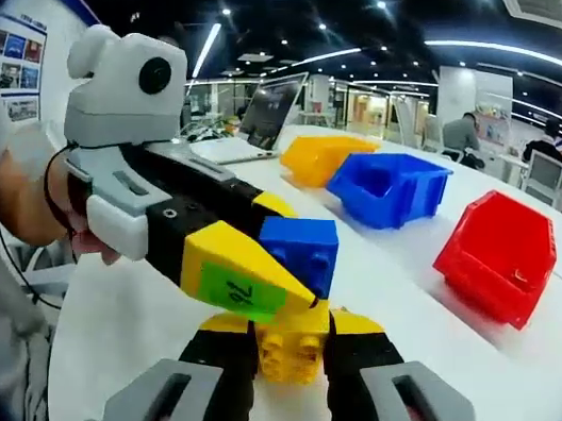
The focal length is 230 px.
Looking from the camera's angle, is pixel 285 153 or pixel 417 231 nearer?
pixel 417 231

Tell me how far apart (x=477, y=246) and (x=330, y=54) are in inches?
207.17

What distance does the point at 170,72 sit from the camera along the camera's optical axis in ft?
0.34

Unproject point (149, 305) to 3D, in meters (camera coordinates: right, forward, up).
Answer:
(-0.113, 0.156, -0.082)

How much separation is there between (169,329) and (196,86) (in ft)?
19.30

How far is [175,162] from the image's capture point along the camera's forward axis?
0.12m

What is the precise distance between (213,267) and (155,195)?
1.55 inches

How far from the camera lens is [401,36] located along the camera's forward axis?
8.554 feet

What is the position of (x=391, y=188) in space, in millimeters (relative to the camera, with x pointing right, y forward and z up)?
(132, 247, 26)

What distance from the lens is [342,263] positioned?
219mm

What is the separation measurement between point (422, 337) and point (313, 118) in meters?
5.50

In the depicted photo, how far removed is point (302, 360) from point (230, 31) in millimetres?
4949

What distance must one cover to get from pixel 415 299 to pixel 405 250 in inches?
3.11

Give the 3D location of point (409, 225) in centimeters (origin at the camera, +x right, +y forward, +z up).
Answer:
(18.2, 28.3, -2.3)

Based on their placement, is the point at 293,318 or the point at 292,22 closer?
the point at 293,318

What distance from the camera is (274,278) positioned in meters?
0.07

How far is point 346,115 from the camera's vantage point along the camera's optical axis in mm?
4832

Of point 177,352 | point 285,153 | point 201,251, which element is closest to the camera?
point 201,251

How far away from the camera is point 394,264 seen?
0.700ft

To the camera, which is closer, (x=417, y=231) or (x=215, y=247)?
(x=215, y=247)

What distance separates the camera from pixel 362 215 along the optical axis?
28.7 centimetres

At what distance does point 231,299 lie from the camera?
0.235ft

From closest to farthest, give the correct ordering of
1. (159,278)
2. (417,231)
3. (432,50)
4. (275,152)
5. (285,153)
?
1. (159,278)
2. (417,231)
3. (285,153)
4. (275,152)
5. (432,50)
